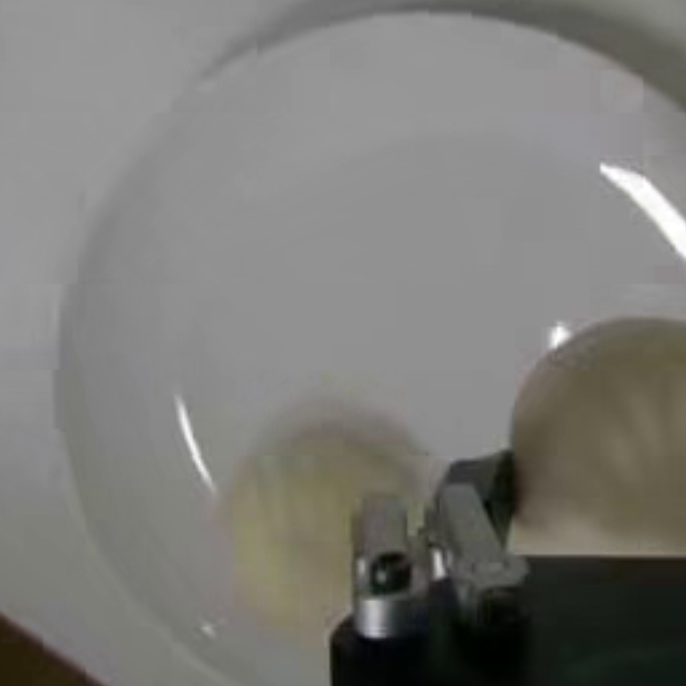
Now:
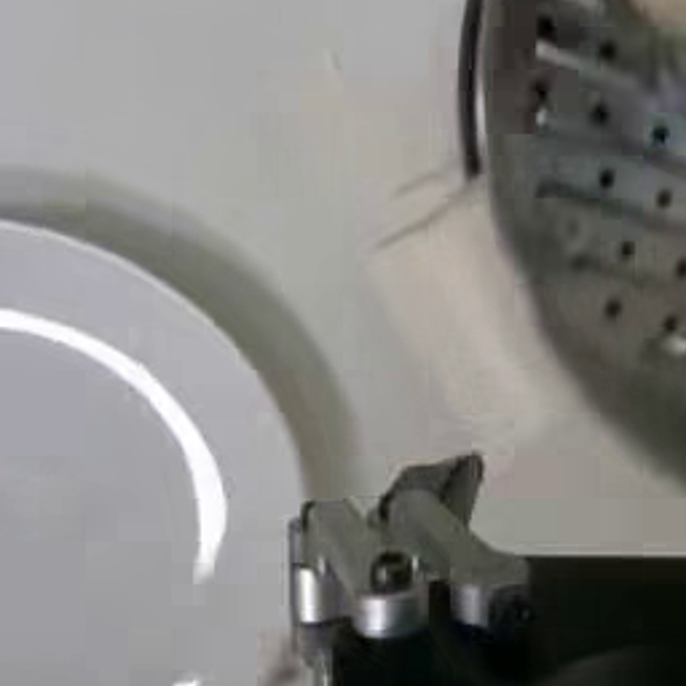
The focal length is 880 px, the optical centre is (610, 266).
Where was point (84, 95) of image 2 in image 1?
out of view
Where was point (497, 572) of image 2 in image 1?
on the gripper
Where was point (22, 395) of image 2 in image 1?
[429, 221]
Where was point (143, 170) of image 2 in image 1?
out of view
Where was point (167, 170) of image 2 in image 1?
out of view
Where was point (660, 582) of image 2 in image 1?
on the gripper
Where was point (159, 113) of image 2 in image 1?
out of view
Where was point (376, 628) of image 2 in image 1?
on the gripper
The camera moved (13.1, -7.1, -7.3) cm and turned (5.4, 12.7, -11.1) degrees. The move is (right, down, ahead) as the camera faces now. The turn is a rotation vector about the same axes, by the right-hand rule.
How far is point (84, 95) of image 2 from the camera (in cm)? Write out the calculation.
Same point in image 1: out of view, so can't triangulate
Depth: about 41.9 cm
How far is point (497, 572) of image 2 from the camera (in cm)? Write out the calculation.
Same point in image 1: it moves with the camera, so can't triangulate
Depth: about 15.0 cm
